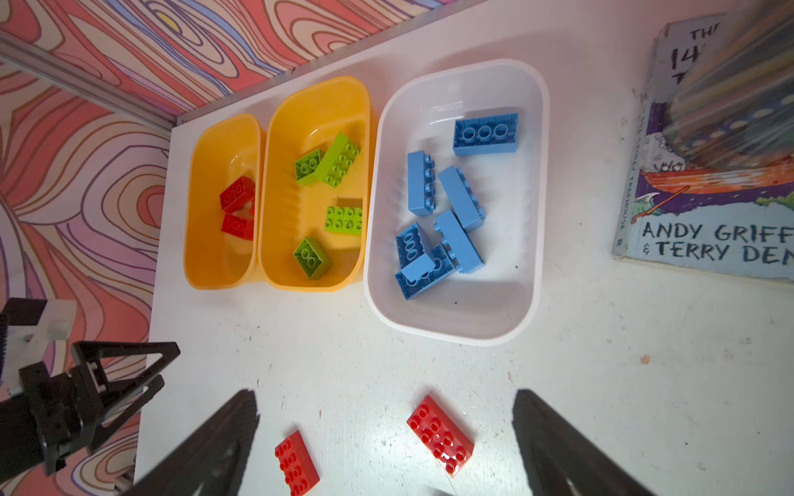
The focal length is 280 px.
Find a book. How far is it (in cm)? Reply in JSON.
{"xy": [701, 218], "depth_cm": 21.6}
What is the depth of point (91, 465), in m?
0.543
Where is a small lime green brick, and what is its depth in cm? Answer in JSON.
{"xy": [343, 218], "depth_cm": 36.6}
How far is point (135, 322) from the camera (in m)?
0.613
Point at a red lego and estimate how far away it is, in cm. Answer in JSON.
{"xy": [450, 447], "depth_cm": 27.9}
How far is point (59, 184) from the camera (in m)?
0.519
